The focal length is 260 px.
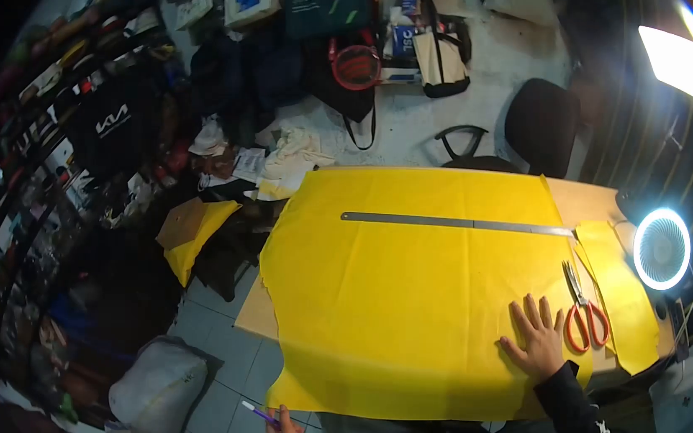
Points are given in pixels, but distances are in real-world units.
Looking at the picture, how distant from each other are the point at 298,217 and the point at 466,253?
1.459 feet

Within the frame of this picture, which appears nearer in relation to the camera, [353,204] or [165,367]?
[353,204]

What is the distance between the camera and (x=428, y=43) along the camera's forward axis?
852mm

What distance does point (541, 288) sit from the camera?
1.278 feet

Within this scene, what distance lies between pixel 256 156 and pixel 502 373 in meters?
1.661

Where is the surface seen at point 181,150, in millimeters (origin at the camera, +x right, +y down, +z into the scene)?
(-1139, -474, 1472)

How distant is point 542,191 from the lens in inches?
21.83

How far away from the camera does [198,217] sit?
1288mm

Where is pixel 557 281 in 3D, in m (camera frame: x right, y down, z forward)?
(0.436, 0.126, 0.385)

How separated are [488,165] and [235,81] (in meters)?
1.529

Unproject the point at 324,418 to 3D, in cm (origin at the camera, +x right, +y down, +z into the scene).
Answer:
(-5.8, 47.8, 47.3)

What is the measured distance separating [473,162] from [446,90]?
17.91 inches

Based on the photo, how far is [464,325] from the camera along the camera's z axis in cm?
39.4

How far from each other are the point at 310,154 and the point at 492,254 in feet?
4.226

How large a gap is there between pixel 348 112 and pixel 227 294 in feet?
6.071

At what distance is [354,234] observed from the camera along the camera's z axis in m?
0.609

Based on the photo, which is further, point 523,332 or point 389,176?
point 389,176

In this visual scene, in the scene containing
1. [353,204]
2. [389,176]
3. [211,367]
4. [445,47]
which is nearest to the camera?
[353,204]

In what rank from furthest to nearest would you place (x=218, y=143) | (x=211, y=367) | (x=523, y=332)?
1. (x=218, y=143)
2. (x=211, y=367)
3. (x=523, y=332)

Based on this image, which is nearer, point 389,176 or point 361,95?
point 389,176

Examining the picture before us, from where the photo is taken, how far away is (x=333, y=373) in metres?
0.397

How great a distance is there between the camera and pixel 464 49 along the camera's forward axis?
91.0 cm

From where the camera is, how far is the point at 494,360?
12.86 inches
